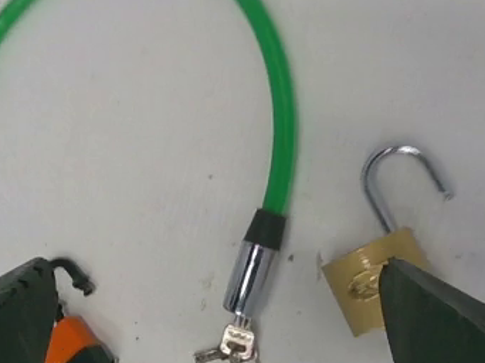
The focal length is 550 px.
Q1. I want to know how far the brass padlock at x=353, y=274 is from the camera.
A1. 27.4 centimetres

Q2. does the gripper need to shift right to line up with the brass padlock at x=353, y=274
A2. yes

